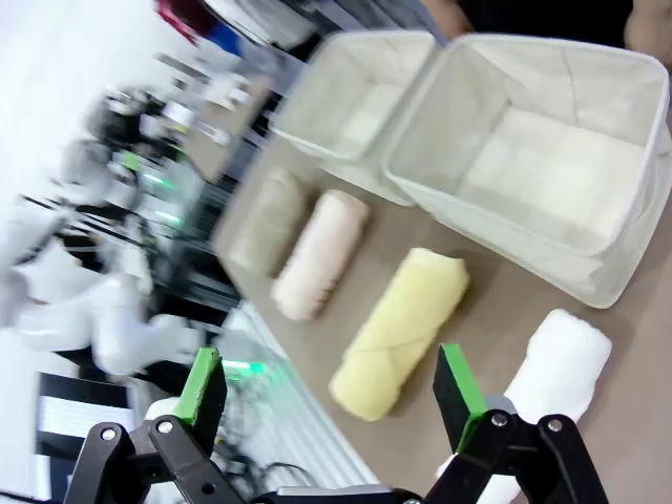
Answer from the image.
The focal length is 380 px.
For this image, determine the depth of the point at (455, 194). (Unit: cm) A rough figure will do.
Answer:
50 cm
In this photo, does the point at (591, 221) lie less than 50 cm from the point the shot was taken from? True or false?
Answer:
true
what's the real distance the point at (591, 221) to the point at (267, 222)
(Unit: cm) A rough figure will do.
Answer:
53 cm
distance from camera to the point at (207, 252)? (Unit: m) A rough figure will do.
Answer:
1.90 m
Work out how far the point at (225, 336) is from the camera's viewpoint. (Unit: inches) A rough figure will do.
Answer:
36 in
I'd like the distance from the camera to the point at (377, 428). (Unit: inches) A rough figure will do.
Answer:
18 in
